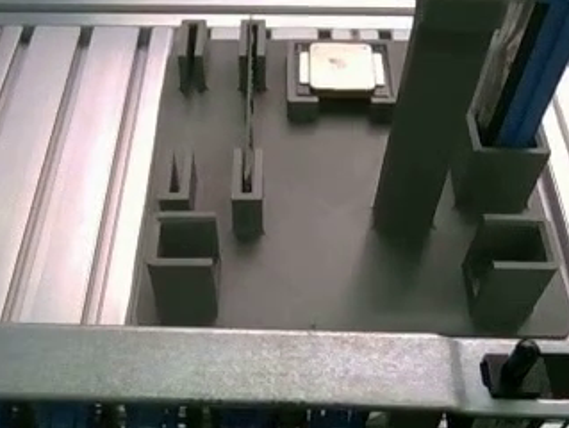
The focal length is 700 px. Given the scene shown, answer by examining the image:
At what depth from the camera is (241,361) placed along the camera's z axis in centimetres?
13.2

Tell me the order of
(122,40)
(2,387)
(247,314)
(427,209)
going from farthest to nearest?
(122,40) > (427,209) > (247,314) > (2,387)

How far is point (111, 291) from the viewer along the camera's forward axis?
346 millimetres

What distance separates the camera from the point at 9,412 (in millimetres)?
157

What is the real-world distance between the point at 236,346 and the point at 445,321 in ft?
0.72

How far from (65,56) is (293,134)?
16.7 cm

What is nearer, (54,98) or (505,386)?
(505,386)

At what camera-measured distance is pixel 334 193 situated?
0.38m

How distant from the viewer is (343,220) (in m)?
0.37

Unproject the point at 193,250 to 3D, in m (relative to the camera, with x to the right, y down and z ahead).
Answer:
(-0.043, 0.017, 0.327)

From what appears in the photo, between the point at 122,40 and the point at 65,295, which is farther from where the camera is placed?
the point at 122,40

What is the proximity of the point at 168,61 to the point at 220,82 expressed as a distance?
0.139 feet

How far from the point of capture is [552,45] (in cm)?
31.4

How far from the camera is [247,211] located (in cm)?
35.3

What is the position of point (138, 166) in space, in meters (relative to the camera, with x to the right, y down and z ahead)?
(-0.084, -0.027, 0.402)

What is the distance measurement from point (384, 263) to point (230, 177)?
0.318ft

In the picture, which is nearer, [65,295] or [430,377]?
[430,377]

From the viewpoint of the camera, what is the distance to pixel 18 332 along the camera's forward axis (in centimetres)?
13.4

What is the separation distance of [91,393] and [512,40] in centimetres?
26.4

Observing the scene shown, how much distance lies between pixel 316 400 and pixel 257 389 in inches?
0.44

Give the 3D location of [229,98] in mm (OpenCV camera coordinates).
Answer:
(-34, -68, 431)

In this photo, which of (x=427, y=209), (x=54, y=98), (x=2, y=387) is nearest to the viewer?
(x=2, y=387)

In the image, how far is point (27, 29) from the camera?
48.6cm
